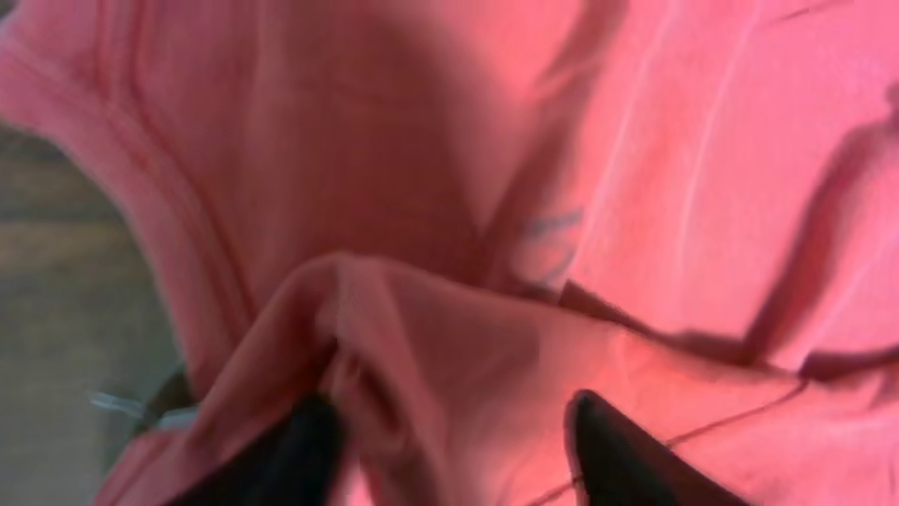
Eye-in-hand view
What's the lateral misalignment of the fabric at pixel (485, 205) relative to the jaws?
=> 0.4 inches to the right
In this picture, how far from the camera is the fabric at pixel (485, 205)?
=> about 5.5 inches
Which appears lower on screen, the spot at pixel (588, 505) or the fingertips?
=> the spot at pixel (588, 505)
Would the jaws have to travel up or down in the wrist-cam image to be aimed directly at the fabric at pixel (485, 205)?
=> up
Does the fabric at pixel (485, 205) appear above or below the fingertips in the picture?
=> above
